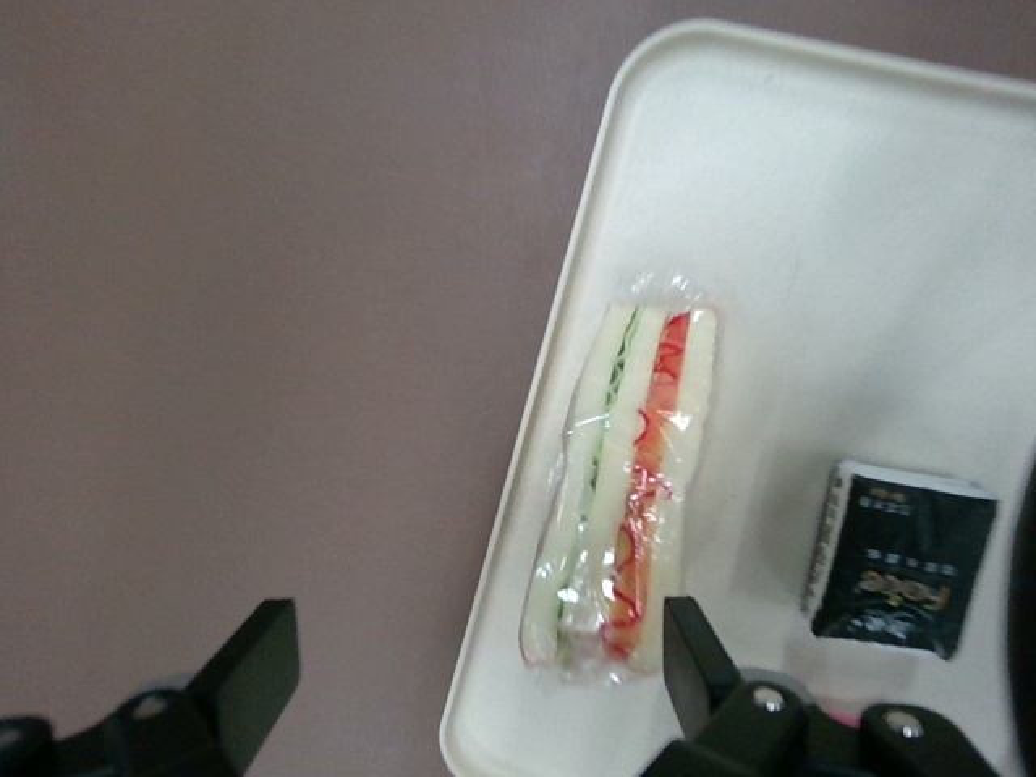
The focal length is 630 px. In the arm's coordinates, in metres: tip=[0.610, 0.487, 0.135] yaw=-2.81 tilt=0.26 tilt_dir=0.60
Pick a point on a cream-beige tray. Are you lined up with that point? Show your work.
Cream-beige tray: pixel (760, 195)
Where the gripper would land: (553, 490)
Error right in the image ≈ 0.073 m
Error up in the image ≈ 0.109 m
Image right, in the arm's axes = (cos(yaw), sin(yaw)) = (cos(-2.81), sin(-2.81)) = (-0.946, -0.326)
Image up, in the arm's axes = (-sin(yaw), cos(yaw)) = (0.326, -0.946)
Move = error right × image right + error up × image up = 0.073 × (-0.946, -0.326) + 0.109 × (0.326, -0.946) = (-0.034, -0.127) m
Target = tip + move = (0.610, 0.487) + (-0.034, -0.127) = (0.576, 0.360) m
Length of the move = √((-0.034)² + (-0.127)²) = 0.131 m
Lined up (within 0.02 m)? 0.131 ≥ 0.02, so no
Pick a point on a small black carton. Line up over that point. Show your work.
Small black carton: pixel (899, 559)
Where the gripper would land: (553, 490)
Error right in the image ≈ 0.130 m
Error up in the image ≈ -0.034 m
Image right, in the arm's axes = (cos(yaw), sin(yaw)) = (cos(-2.81), sin(-2.81)) = (-0.946, -0.326)
Image up, in the arm's axes = (-sin(yaw), cos(yaw)) = (0.326, -0.946)
Move = error right × image right + error up × image up = 0.130 × (-0.946, -0.326) + (-0.034) × (0.326, -0.946) = (-0.134, -0.010) m
Target = tip + move = (0.610, 0.487) + (-0.134, -0.010) = (0.476, 0.477) m
Length of the move = √((-0.134)² + (-0.010)²) = 0.134 m
Lined up to begin with (within 0.02 m)? 0.134 ≥ 0.02, so no
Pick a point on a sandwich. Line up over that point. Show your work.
Sandwich: pixel (624, 486)
Where the gripper would land: (553, 490)
Error right in the image ≈ 0.026 m
Error up in the image ≈ 0.005 m
Image right, in the arm's axes = (cos(yaw), sin(yaw)) = (cos(-2.81), sin(-2.81)) = (-0.946, -0.326)
Image up, in the arm's axes = (-sin(yaw), cos(yaw)) = (0.326, -0.946)
Move = error right × image right + error up × image up = 0.026 × (-0.946, -0.326) + 0.005 × (0.326, -0.946) = (-0.023, -0.013) m
Target = tip + move = (0.610, 0.487) + (-0.023, -0.013) = (0.587, 0.474) m
Length of the move = √((-0.023)² + (-0.013)²) = 0.026 m
Lined up to begin with (within 0.02 m)? 0.026 ≥ 0.02, so no
